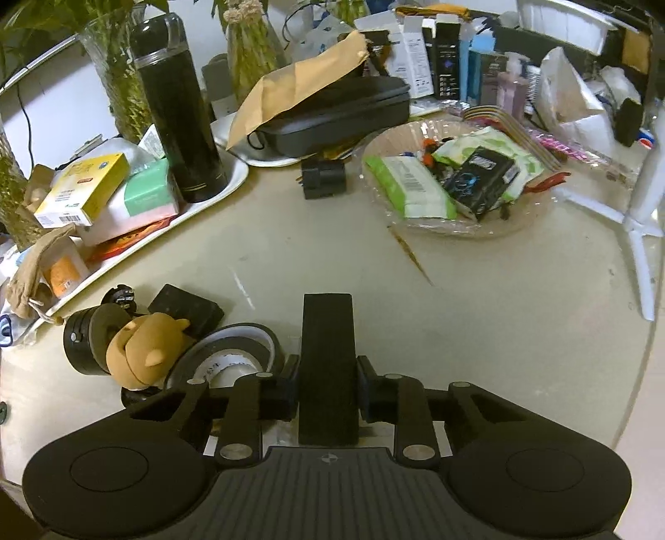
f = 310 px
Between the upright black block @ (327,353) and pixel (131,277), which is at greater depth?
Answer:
Pixel (131,277).
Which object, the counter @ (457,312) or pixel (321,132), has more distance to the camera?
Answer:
Pixel (321,132).
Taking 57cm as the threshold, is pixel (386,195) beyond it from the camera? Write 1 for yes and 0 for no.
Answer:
0
